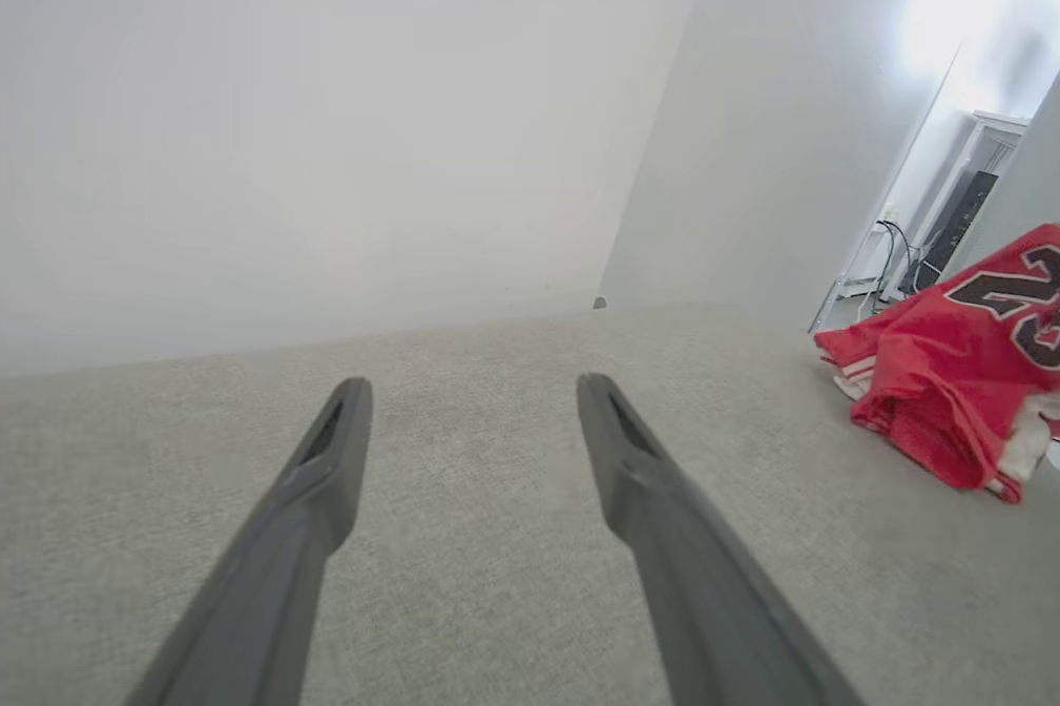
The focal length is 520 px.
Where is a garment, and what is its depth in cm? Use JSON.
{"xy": [981, 368], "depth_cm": 36.6}
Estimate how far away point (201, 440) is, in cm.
24.1
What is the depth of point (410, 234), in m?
0.538
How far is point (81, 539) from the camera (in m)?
0.182
